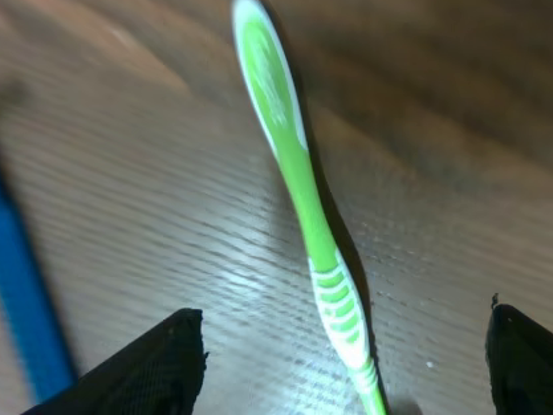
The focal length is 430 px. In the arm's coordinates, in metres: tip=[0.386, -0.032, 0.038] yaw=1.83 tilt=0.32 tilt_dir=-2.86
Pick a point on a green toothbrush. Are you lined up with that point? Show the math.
Green toothbrush: at (269, 82)
Spot straight below the gripper: (333, 259)
Offset right in the picture ≈ -0.021 m
Offset up in the picture ≈ 0.057 m
Picture right, in the arm's axes = (cos(yaw), sin(yaw)) = (cos(1.83), sin(1.83)) = (-0.256, 0.967)
Picture up, in the arm's axes = (-sin(yaw), cos(yaw)) = (-0.967, -0.256)
Move = offset right × picture right + offset up × picture up = -0.021 × (-0.256, 0.967) + 0.057 × (-0.967, -0.256) = (-0.050, -0.035) m
Target = tip + move = (0.386, -0.032) + (-0.050, -0.035) = (0.336, -0.067) m
Length of the move = √((-0.050)² + (-0.035)²) = 0.061 m
Lined up (within 0.02 m)? 0.061 ≥ 0.02, so no
